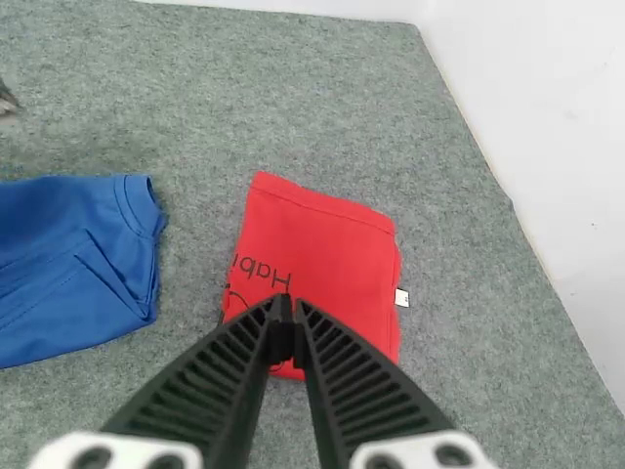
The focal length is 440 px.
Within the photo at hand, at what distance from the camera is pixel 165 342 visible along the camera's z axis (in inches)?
13.15

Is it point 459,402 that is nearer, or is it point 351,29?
point 459,402

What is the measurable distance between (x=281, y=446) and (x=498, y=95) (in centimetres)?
44.5

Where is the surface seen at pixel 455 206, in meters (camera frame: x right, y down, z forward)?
(0.152, -0.033, 0.501)

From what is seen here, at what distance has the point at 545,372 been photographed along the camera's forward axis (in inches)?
17.52

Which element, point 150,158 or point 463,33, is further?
point 463,33

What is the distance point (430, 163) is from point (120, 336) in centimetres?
37.1

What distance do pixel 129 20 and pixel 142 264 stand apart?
0.28 m

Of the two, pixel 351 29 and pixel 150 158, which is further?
pixel 351 29

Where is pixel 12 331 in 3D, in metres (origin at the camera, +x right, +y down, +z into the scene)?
(-0.204, 0.064, 0.290)

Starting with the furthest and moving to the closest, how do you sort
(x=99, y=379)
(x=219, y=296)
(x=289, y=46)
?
(x=289, y=46) > (x=219, y=296) > (x=99, y=379)

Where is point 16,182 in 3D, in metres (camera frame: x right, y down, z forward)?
(-0.224, -0.039, 0.323)

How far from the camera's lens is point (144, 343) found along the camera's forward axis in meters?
0.33

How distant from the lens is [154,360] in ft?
1.07

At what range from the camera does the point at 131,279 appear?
32.8cm

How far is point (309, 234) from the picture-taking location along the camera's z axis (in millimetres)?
389

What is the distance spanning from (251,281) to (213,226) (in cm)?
6.5

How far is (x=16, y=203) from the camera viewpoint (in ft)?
1.05

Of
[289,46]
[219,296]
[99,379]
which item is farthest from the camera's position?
[289,46]

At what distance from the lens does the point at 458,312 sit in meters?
0.44

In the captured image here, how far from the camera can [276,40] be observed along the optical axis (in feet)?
1.69

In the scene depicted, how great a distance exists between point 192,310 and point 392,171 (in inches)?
10.37

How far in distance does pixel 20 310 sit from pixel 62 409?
2.85 inches
